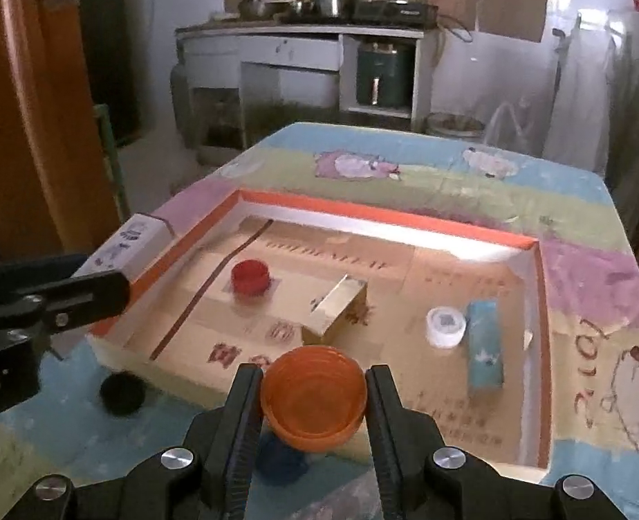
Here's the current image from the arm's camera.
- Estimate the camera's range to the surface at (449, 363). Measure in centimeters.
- Around 27.4 centimeters.
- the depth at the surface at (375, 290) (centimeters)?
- About 33.5 centimeters from the camera.
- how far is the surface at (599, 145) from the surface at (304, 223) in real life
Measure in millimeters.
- Roughly 1268 millimeters.
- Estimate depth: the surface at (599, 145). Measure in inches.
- 46.4 inches, roughly.
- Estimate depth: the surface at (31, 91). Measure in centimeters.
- It's about 28.6 centimeters away.
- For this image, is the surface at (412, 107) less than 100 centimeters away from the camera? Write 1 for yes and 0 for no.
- 0
